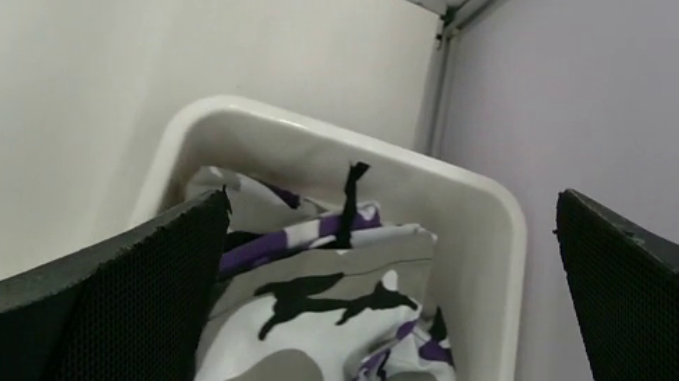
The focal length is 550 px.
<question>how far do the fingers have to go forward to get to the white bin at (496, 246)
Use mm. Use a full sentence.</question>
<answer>For the fingertips to be even with the white bin at (496, 246), the arm must advance 129 mm.</answer>
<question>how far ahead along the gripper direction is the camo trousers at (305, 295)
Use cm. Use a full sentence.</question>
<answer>The remaining forward travel before the fingers are even with the camo trousers at (305, 295) is 4.5 cm.</answer>
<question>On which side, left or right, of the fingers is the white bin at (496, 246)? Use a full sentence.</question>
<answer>Aligning the TCP with the white bin at (496, 246) requires a shift to the right.</answer>
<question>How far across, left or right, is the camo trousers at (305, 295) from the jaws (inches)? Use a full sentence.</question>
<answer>The side-to-side move that centers the gripper on the camo trousers at (305, 295) is 2.0 in to the left.</answer>
